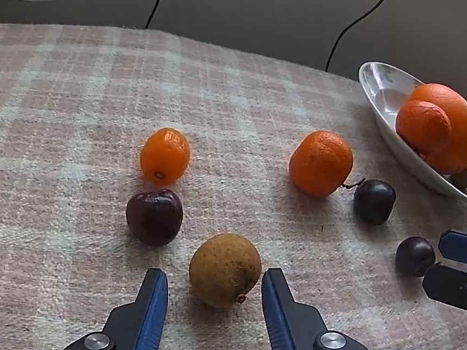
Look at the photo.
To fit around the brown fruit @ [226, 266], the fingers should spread 2.5 cm.
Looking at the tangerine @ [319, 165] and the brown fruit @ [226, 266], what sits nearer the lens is the brown fruit.
